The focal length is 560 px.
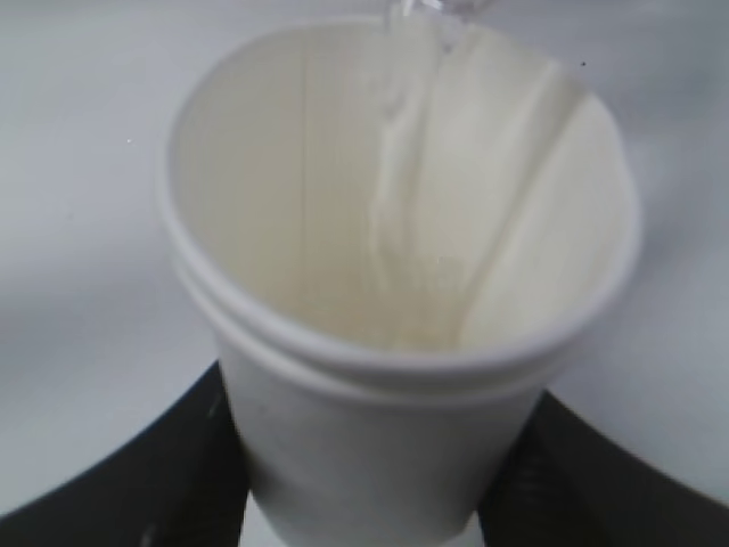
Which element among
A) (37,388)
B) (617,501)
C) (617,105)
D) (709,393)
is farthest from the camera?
(617,105)

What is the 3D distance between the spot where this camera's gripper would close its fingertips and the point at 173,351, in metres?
0.106

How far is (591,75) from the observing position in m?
0.269

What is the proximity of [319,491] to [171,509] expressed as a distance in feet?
0.093

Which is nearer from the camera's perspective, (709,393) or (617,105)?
(709,393)

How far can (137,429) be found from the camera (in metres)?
0.186

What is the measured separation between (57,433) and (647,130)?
0.258m

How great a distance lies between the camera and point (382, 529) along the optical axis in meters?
0.094

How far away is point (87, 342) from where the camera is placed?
207 mm

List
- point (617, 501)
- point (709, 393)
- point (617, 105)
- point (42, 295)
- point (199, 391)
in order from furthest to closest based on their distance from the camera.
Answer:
point (617, 105) > point (42, 295) > point (709, 393) > point (199, 391) > point (617, 501)

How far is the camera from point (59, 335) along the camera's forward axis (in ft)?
0.688

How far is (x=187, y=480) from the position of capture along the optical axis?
0.069 m

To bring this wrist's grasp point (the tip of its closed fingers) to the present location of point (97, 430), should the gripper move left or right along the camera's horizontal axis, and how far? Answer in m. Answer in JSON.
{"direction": "left", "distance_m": 0.088}

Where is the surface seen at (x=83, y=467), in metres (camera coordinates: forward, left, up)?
(0.180, 0.090, -0.069)

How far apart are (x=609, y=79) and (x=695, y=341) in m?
0.136

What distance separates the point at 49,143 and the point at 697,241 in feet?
0.951

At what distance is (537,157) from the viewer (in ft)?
0.309

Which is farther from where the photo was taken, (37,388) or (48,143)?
(48,143)

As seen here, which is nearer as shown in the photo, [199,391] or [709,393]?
[199,391]

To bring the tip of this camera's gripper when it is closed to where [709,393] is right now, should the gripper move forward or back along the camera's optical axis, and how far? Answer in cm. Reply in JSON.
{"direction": "forward", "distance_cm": 5.6}

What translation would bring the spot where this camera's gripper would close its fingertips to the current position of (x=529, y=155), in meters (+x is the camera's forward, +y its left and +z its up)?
(-0.026, -0.029, 0.042)

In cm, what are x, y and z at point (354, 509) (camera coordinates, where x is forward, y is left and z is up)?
(8.8, 0.2, -4.0)

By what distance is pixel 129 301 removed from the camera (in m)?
0.216

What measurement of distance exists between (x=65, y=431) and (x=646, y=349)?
0.639 feet

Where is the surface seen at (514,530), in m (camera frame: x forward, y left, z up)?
(0.082, -0.021, -0.041)

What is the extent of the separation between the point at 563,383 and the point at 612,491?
0.122 m

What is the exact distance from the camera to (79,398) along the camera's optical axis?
0.636 ft
